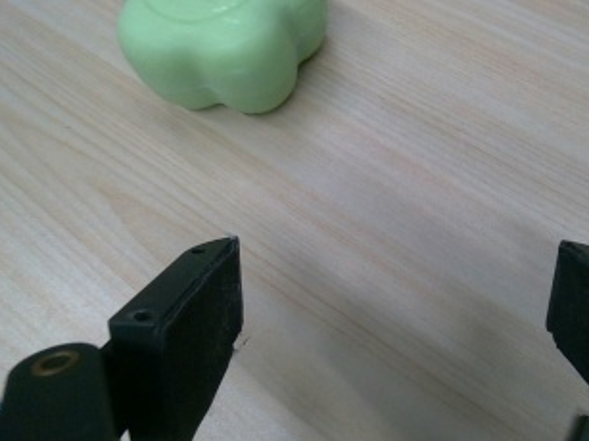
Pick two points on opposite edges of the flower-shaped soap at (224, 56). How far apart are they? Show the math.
True span: about 5.5 cm
Endpoints: (127, 56), (307, 56)
Apparent span = 307 - 127 = 180 px
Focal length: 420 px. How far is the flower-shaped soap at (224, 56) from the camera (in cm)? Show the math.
Depth = focal length * true span / apparent span = 420 * 5.5 / 180 = 12.8 cm
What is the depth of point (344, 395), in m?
0.122
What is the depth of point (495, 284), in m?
0.128
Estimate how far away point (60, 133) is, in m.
0.152
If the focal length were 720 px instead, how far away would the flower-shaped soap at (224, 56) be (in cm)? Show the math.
Depth = focal length * true span / apparent span = 720 * 5.5 / 180 = 22.0 cm
